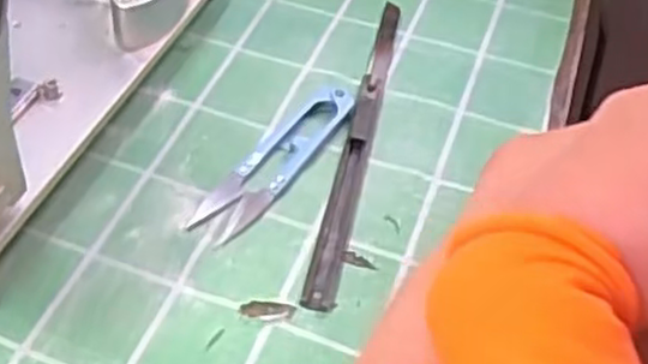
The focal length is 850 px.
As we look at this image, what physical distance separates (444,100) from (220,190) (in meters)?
0.12

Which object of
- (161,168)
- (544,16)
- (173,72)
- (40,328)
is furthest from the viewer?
(544,16)

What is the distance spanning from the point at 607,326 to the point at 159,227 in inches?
10.57

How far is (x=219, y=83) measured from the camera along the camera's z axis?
1.333 feet

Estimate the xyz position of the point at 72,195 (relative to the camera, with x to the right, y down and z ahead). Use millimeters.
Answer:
(-107, 6, 356)

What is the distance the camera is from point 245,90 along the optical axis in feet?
1.35

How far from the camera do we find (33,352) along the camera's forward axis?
30.4cm

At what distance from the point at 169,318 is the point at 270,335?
0.04m

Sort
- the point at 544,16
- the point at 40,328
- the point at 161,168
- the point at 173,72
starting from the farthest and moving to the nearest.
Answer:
the point at 544,16, the point at 173,72, the point at 161,168, the point at 40,328

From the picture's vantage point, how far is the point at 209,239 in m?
0.34

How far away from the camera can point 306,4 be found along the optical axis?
0.46 meters

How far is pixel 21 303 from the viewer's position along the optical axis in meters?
0.32

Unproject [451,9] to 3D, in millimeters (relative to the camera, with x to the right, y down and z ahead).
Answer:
(69, -94, 466)

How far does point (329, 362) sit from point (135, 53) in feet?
0.56

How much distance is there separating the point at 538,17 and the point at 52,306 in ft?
0.97

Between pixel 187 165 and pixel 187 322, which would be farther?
pixel 187 165

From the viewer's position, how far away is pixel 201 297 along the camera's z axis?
32.6cm

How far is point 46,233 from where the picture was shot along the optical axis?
342 mm

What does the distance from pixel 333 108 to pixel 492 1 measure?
0.13 m

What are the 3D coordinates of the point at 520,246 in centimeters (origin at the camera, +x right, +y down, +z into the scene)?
(2.2, 0.7, 10.0)

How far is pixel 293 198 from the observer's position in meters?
0.36

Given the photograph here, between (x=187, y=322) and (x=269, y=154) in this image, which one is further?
(x=269, y=154)
